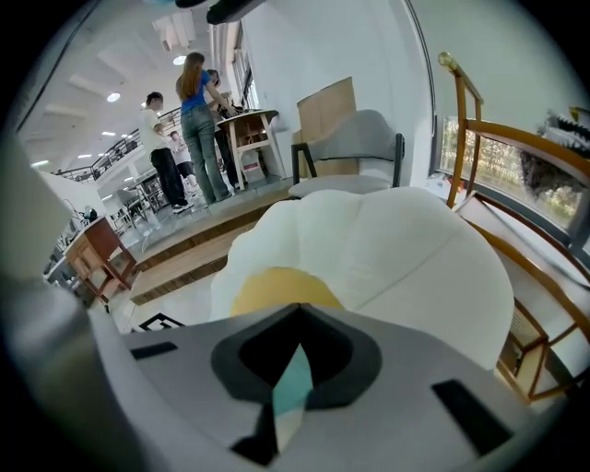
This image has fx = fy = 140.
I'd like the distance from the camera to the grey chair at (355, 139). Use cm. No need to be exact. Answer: Roughly 65cm.
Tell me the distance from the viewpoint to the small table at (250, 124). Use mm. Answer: Roughly 1366mm.
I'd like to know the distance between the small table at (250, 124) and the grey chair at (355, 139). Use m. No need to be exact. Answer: Roughly 1.40m.
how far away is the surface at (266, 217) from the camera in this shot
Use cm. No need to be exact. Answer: Roughly 60cm.
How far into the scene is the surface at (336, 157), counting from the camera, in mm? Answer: Roughly 746mm.
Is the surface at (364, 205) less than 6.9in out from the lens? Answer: No.
